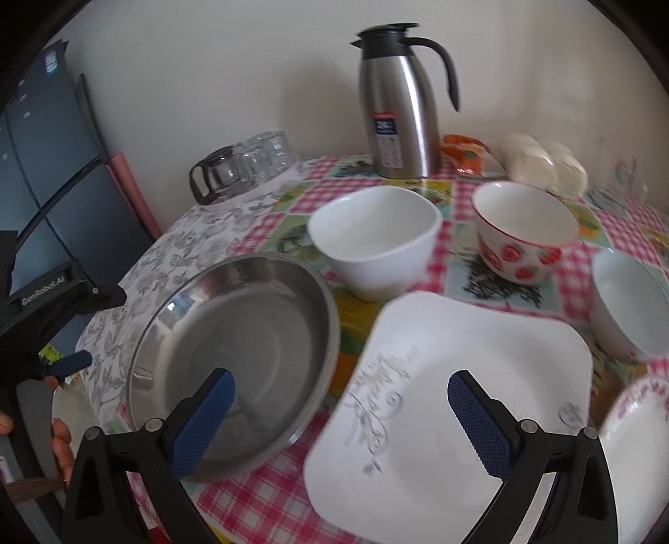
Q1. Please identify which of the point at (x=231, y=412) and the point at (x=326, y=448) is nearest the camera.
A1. The nearer one is the point at (x=326, y=448).

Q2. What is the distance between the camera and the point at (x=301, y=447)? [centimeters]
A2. About 15.7 centimeters from the camera.

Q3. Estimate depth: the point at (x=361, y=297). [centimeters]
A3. The depth is 22.9 centimeters.

